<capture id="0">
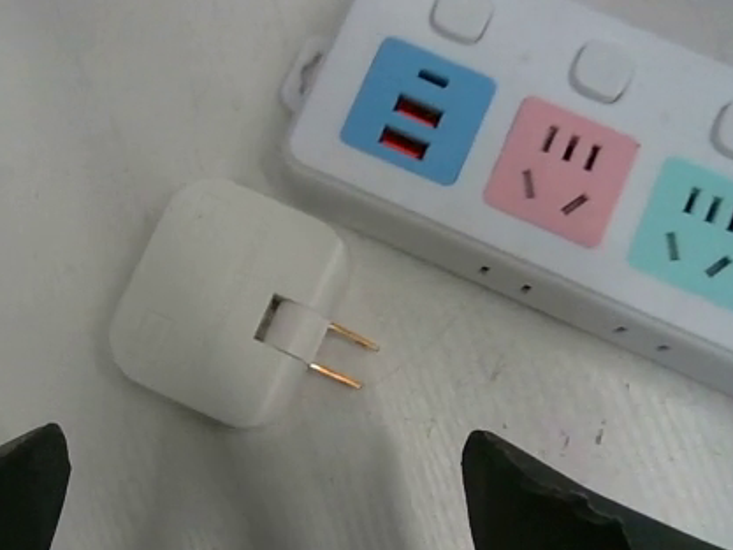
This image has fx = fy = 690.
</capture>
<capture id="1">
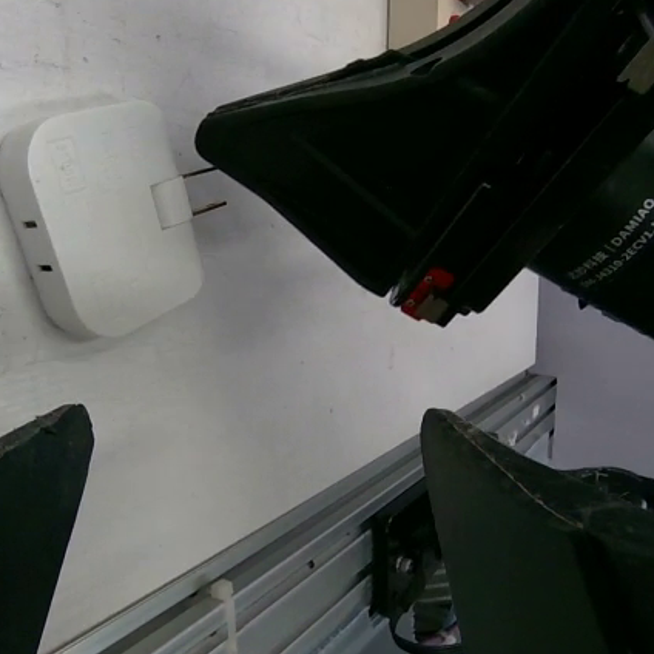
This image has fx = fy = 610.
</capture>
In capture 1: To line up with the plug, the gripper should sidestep left.
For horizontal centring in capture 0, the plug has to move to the right.
